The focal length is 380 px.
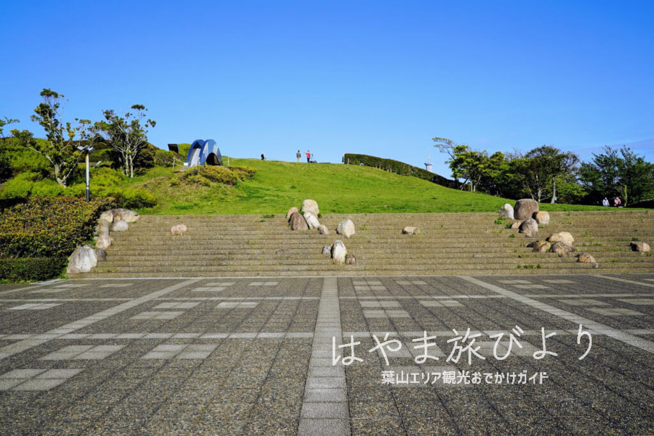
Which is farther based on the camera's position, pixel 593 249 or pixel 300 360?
pixel 593 249

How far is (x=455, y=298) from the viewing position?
9.73 m

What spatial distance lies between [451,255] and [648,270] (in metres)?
7.07

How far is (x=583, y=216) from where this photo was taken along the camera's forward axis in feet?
65.6

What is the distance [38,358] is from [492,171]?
5525 centimetres

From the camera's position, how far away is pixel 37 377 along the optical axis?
16.0ft

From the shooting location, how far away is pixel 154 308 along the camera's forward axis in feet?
29.2

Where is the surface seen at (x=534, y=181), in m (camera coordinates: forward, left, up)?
(47.06, -25.52, 4.47)

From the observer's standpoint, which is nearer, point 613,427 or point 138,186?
point 613,427

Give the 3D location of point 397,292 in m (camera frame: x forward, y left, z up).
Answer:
(10.76, -1.98, -2.08)

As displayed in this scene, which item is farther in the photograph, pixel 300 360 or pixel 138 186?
pixel 138 186

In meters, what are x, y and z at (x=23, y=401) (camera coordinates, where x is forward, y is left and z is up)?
(4.20, 3.32, -2.01)

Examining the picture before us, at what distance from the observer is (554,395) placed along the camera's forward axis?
4211 mm

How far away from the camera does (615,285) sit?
11461 millimetres

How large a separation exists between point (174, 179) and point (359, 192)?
57.9 feet

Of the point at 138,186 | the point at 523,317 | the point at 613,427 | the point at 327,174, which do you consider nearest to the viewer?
the point at 613,427

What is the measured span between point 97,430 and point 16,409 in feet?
3.98

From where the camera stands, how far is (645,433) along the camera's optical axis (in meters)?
3.42

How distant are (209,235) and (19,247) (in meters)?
7.08

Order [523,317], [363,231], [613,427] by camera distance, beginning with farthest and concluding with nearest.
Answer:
[363,231] → [523,317] → [613,427]

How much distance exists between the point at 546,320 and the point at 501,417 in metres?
4.45

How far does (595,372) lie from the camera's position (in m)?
4.84

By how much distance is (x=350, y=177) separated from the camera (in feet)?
161
